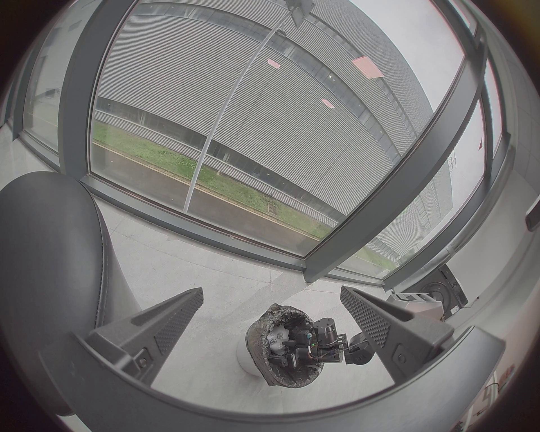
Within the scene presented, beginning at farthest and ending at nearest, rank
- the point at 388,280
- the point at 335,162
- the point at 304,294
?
the point at 388,280, the point at 304,294, the point at 335,162

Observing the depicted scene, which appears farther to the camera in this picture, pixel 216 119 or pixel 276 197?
pixel 276 197

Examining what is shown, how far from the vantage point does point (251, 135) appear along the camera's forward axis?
485mm

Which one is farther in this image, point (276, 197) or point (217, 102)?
point (276, 197)

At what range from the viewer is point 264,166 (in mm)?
567

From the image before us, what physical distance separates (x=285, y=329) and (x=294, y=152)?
2.078ft

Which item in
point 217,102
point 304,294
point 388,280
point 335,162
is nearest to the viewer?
point 217,102

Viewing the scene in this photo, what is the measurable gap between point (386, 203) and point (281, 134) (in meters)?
0.559

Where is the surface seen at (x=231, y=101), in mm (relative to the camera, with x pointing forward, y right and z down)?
(415, -135, -399)

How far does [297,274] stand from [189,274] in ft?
1.958

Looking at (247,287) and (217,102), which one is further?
(247,287)

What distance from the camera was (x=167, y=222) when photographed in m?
0.574

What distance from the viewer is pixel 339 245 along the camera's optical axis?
0.728m

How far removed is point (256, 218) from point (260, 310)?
0.427 meters

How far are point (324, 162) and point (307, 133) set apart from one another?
14.0 cm

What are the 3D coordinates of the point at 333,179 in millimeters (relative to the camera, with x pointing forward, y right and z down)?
(612, 280, -169)

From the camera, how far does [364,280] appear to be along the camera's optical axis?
47.31 inches

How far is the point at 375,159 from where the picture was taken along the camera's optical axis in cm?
55.1

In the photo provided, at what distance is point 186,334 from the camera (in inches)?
14.11

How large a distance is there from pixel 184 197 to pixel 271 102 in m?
0.536

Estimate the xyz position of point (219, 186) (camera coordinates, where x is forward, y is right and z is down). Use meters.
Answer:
(0.604, -0.224, -0.132)

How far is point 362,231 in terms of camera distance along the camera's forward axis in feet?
2.095

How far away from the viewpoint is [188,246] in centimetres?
59.6
